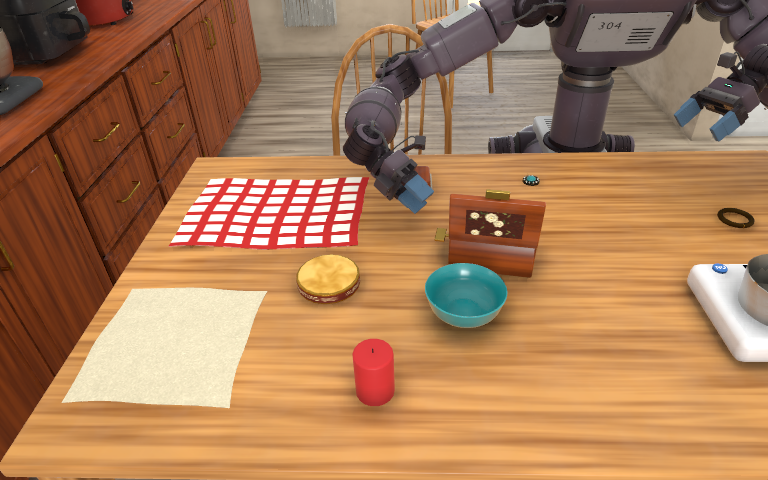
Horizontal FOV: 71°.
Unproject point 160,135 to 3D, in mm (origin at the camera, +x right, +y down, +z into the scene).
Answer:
(-916, -428, 2226)

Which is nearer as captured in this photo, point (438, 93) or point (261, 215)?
point (261, 215)

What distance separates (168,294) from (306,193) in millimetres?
412

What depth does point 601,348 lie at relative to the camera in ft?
2.907

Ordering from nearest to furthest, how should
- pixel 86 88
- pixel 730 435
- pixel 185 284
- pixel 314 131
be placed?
1. pixel 730 435
2. pixel 185 284
3. pixel 86 88
4. pixel 314 131

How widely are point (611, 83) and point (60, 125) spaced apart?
5.369 feet

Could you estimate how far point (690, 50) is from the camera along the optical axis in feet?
9.988

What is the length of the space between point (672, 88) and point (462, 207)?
2.940 m

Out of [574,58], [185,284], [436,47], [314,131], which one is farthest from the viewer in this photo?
[314,131]

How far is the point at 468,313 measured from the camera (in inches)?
37.41

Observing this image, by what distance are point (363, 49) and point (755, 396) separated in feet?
13.329

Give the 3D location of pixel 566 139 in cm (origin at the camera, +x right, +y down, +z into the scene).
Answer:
(57.8, -31.8, 171.8)

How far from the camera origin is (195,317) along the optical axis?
0.972 meters

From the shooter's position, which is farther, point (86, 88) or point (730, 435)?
point (86, 88)

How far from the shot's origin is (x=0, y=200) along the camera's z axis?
1353 millimetres

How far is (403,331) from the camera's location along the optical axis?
930 millimetres

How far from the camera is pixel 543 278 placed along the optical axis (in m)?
1.028

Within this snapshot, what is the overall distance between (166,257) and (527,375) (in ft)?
2.444

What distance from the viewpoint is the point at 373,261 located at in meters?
1.085

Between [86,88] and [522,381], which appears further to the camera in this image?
[86,88]

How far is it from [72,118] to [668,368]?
1.696 metres

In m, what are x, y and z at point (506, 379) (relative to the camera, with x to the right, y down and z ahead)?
(0.190, 0.216, 0.842)

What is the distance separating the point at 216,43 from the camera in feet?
9.469
